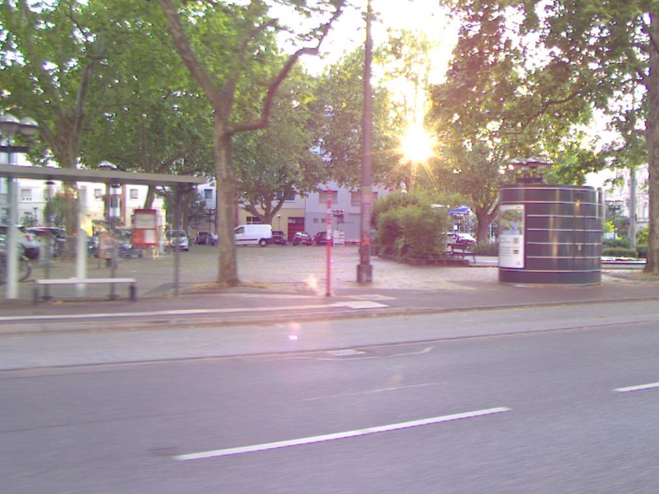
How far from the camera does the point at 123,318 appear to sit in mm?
11776

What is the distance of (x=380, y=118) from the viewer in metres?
64.6

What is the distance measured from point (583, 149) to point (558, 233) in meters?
13.3

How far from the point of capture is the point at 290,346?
9.93 m

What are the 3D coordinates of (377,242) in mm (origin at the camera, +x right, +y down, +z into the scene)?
(2762, -270, 39529)

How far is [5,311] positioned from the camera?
38.4 feet

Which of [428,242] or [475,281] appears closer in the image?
[475,281]

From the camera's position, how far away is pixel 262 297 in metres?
14.5

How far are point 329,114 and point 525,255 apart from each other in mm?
56008

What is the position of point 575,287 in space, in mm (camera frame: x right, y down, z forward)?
(6672, 1042, 18450)

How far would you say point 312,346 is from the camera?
997cm

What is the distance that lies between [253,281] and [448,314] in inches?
229

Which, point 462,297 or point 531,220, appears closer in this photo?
point 462,297

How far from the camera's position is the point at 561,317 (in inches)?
522

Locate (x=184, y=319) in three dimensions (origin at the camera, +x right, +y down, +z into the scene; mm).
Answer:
(-2536, 1219, 12276)

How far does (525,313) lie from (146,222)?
26.6 feet

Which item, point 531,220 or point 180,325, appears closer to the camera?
point 180,325

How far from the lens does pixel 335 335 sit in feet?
35.6

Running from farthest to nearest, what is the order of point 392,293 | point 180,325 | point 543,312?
point 392,293 → point 543,312 → point 180,325

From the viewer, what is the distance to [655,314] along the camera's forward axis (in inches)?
553

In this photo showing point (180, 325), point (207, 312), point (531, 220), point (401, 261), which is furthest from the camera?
point (401, 261)

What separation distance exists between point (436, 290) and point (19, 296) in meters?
9.31

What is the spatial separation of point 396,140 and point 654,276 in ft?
143
